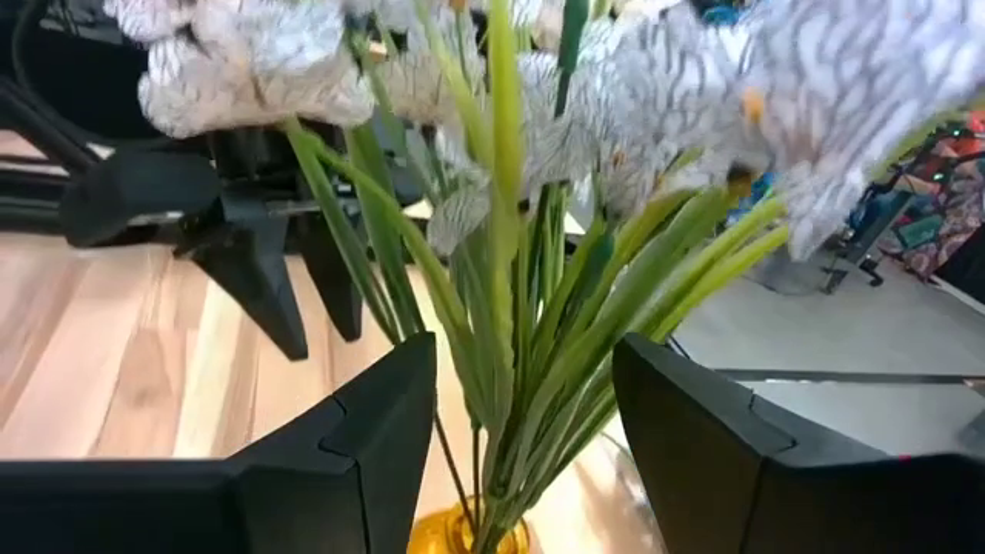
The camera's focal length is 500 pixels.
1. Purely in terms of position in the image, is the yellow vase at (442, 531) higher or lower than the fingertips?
Lower.
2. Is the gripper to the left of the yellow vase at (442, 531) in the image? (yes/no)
No.
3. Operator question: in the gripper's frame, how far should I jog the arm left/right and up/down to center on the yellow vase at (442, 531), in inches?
1.2 in left, then 4.6 in down.
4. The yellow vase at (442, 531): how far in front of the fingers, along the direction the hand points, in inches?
2.3 in.
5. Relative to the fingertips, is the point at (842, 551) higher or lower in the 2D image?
Lower.
